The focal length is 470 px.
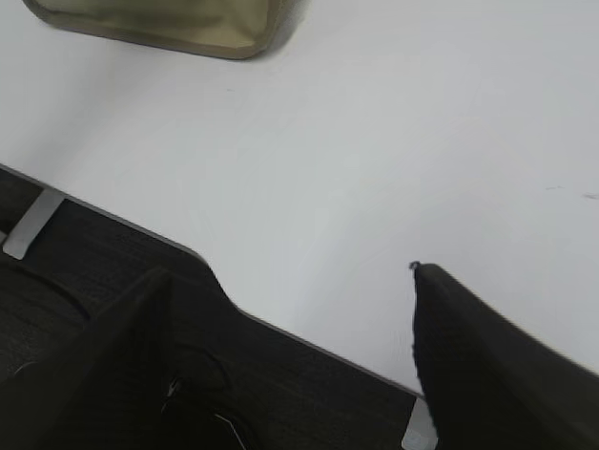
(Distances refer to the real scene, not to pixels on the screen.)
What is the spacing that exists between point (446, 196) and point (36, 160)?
317mm

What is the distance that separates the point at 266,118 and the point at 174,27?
117 mm

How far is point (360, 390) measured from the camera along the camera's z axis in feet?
3.202

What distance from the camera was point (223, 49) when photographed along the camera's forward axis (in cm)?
39.2

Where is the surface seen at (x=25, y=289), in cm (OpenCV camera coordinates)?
(-65.5, 15.2, 113.7)

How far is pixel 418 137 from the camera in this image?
1.179 ft

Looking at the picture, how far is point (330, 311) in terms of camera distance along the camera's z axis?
12.37 inches

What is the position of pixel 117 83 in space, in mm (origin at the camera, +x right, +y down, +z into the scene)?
(-153, -119, 393)

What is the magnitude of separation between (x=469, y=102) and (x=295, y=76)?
142 millimetres

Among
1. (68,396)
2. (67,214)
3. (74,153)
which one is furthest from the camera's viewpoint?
(67,214)

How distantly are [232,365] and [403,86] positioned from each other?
0.785 meters

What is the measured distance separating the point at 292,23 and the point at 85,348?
1.250 ft

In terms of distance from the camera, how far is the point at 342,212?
0.340 meters

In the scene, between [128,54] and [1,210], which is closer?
[128,54]

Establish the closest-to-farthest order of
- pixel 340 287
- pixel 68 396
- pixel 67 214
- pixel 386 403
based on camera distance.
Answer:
pixel 68 396 → pixel 340 287 → pixel 386 403 → pixel 67 214

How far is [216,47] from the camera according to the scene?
393 millimetres

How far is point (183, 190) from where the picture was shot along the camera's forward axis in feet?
1.160

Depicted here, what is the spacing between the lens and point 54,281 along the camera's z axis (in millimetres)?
1109

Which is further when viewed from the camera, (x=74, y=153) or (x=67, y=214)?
(x=67, y=214)

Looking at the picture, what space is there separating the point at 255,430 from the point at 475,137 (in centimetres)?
80.0

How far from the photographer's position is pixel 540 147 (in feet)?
1.150

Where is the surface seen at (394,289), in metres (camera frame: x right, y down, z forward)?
(0.064, 0.044, 0.317)

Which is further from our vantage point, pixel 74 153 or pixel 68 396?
pixel 74 153
